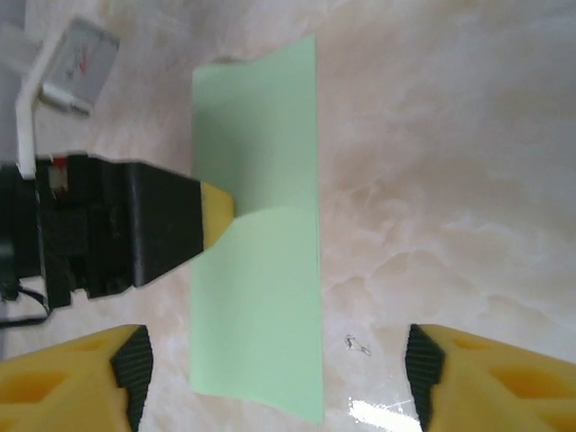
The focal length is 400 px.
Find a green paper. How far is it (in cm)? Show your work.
Location: (255, 293)
Opposite edges: (249, 63), (257, 401)
Span in the image = √((257 − 249)² + (401 − 63)²) = 338 px
Real span ≈ 19.8 cm
Depth = focal length × real span ÷ span in the image = 400 × 19.8 ÷ 338 = 23.4 cm
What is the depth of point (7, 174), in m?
0.183
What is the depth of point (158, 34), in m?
0.330
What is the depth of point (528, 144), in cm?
13.6
